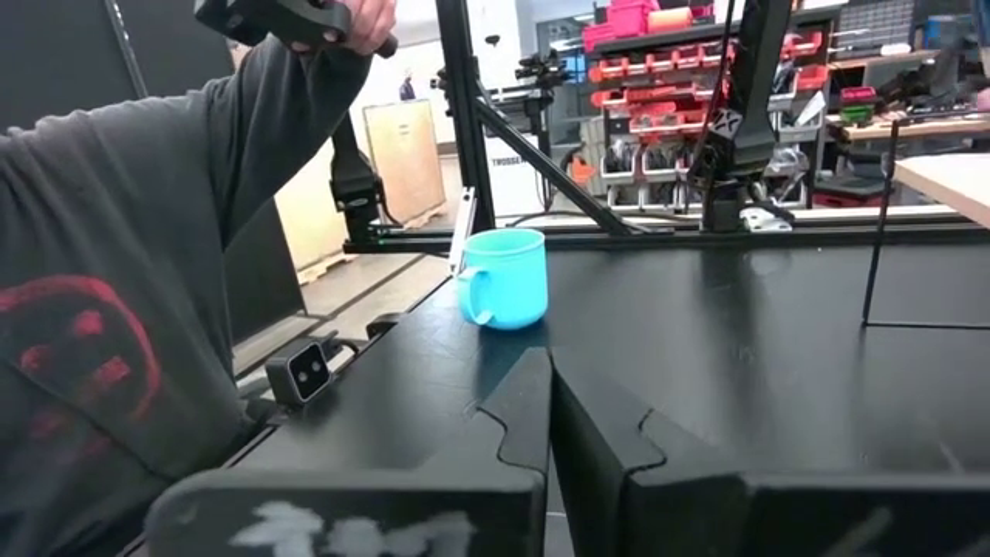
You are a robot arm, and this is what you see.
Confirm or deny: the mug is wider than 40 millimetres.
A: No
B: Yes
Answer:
B
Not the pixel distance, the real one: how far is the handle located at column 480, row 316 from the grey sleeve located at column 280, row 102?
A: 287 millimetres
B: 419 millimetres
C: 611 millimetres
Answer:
A
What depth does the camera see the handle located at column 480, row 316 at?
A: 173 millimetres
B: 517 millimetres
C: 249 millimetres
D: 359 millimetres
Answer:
B
